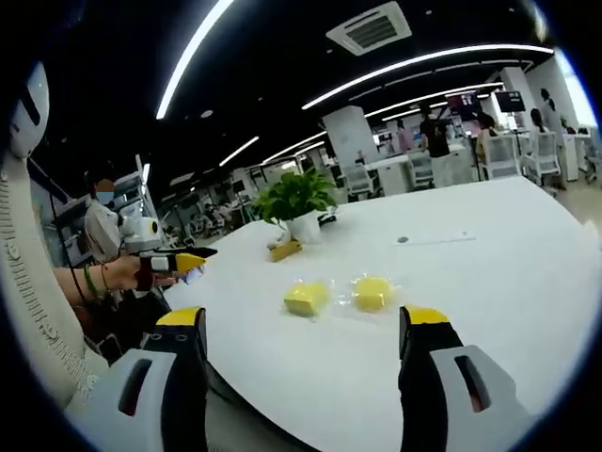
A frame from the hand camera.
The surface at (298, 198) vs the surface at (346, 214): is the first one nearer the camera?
Yes
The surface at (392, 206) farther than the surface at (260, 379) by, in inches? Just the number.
26.3
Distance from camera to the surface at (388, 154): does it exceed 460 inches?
No
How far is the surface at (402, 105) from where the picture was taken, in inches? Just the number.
190.0
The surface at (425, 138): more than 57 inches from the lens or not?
Yes
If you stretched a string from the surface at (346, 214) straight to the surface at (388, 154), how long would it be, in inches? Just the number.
195.0
